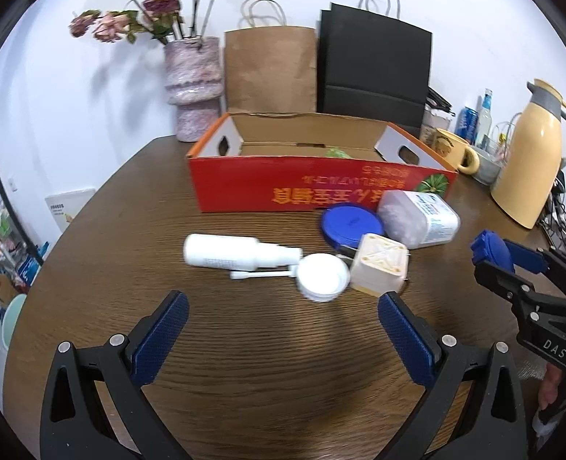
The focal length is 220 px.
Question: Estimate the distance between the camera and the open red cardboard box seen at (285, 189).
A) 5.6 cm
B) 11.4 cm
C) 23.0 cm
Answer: C

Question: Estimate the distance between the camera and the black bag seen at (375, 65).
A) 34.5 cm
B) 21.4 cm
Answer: A

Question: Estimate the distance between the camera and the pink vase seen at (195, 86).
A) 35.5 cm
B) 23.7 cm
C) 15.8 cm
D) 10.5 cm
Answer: A

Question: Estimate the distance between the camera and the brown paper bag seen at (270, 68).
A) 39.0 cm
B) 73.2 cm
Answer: A

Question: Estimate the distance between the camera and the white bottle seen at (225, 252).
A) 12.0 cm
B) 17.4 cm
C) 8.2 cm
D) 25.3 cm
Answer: B

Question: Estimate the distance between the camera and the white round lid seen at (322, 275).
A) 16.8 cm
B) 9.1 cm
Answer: A

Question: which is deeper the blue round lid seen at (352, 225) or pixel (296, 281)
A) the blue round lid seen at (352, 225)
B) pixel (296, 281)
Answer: A

